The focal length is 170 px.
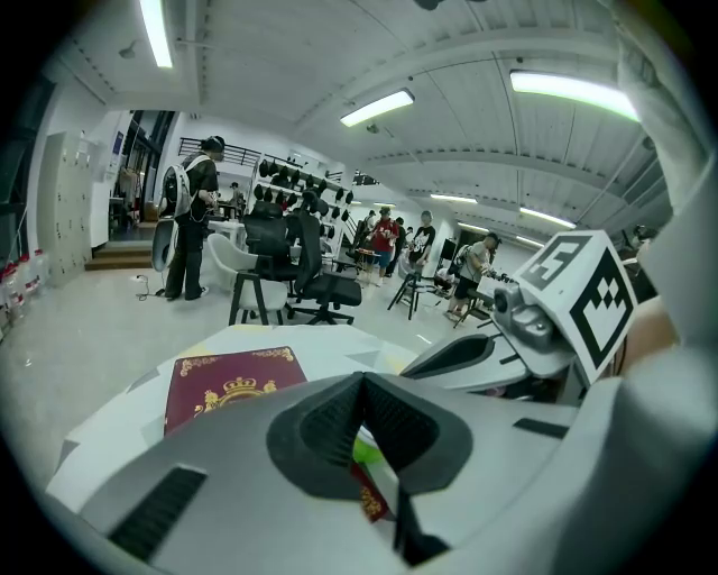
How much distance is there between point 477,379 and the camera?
9.8cm

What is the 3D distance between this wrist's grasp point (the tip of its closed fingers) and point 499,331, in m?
0.119

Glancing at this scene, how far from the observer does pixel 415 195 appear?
438.4cm

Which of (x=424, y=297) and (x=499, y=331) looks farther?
(x=424, y=297)

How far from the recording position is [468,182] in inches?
120.53

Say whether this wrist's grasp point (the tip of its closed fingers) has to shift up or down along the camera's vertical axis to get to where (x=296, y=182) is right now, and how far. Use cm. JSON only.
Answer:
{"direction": "up", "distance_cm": 195.1}

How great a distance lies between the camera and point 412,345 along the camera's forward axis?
1741 mm

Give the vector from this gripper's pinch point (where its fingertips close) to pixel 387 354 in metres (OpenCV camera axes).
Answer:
(0.054, 0.088, 0.243)

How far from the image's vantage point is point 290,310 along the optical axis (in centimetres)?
162.4

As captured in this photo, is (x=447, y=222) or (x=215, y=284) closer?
(x=215, y=284)

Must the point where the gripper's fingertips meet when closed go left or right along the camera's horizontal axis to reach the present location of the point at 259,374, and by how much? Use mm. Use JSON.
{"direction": "left", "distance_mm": 126}

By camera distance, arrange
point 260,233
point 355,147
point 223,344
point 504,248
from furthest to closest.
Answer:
point 504,248
point 355,147
point 260,233
point 223,344

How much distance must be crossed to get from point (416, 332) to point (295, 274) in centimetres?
155.8

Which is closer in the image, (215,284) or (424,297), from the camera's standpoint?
(215,284)

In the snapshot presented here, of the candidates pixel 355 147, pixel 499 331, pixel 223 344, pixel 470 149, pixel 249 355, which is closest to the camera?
pixel 499 331

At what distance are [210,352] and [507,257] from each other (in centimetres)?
661.5

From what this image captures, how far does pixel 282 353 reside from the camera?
21.4 cm

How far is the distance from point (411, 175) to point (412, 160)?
1.082m

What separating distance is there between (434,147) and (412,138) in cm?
42.7

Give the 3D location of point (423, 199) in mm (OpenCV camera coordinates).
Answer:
(1898, -2662, 4474)

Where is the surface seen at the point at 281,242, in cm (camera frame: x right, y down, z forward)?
(-88.6, -54.1, 178.8)

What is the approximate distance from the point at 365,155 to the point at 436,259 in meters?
3.638

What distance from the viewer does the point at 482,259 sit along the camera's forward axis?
7.346ft

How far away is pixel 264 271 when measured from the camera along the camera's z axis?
1264 mm

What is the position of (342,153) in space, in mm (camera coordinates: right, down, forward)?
(-377, -3154, 3290)

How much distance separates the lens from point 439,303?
338.1 centimetres

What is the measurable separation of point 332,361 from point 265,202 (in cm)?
205.2
